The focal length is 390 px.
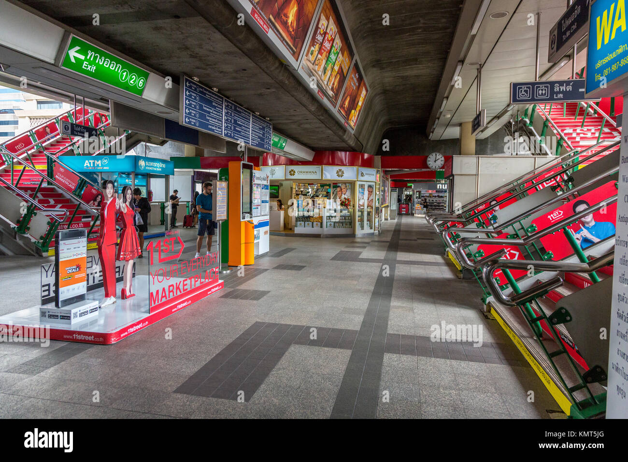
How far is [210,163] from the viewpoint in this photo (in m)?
16.8

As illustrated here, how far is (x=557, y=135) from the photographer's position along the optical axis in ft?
33.1

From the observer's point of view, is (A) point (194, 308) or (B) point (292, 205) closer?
(A) point (194, 308)

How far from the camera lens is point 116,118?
18.9 ft

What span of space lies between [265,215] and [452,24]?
5.67 metres

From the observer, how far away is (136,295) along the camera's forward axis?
5289 millimetres

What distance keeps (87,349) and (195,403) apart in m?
1.67

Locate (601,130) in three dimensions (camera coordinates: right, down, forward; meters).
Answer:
(7.11, -2.49, 9.62)

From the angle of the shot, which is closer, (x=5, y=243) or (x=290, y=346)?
(x=290, y=346)

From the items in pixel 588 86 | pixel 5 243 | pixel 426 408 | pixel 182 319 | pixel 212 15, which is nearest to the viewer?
pixel 588 86

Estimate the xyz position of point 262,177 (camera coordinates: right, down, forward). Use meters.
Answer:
(-1.24, -1.28, 9.33)

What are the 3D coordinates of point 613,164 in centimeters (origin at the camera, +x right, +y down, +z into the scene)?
(320, -71, 417)

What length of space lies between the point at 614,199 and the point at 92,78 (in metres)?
5.12

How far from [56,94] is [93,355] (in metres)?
5.70

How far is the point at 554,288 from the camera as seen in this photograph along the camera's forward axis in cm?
261

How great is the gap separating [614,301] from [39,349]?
4676mm

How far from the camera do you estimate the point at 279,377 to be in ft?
10.7

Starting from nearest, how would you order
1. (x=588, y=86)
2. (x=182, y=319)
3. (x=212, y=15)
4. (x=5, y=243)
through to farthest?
(x=588, y=86) < (x=212, y=15) < (x=182, y=319) < (x=5, y=243)

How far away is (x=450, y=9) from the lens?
655cm

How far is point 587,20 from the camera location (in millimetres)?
3461

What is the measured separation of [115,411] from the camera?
269cm

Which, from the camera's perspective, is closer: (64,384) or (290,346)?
(64,384)

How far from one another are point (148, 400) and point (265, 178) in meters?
7.16
